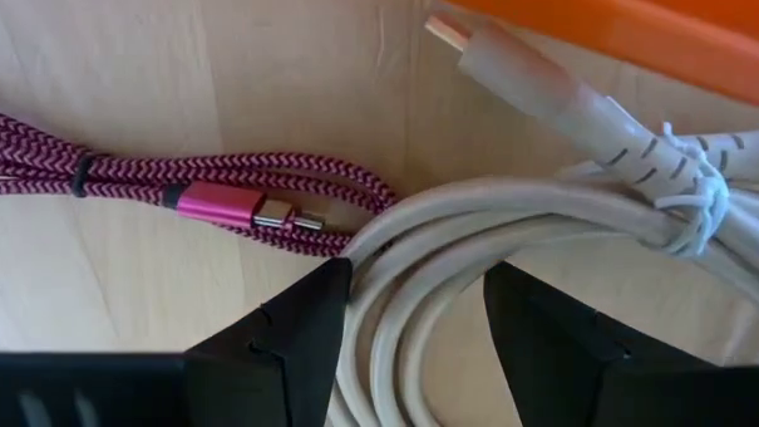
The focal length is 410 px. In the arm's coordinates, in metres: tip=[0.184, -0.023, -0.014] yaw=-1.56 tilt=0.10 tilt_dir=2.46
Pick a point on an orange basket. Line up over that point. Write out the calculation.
Orange basket: at (705, 13)
Where the gripper would land: (413, 275)
Error right in the image ≈ 0.054 m
Error up in the image ≈ 0.063 m
Image right, in the arm's axes = (cos(yaw), sin(yaw)) = (cos(-1.56), sin(-1.56)) = (0.011, -1.000)
Image up, in the arm's axes = (-sin(yaw), cos(yaw)) = (1.000, 0.011)
Move = error right × image right + error up × image up = 0.054 × (0.011, -1.000) + 0.063 × (1.000, 0.011) = (0.064, -0.053) m
Target = tip + move = (0.184, -0.023) + (0.064, -0.053) = (0.248, -0.076) m
Distance to move = √(0.064² + (-0.053)²) = 0.083 m
Lined up to begin with (within 0.02 m)? 0.083 ≥ 0.02, so no
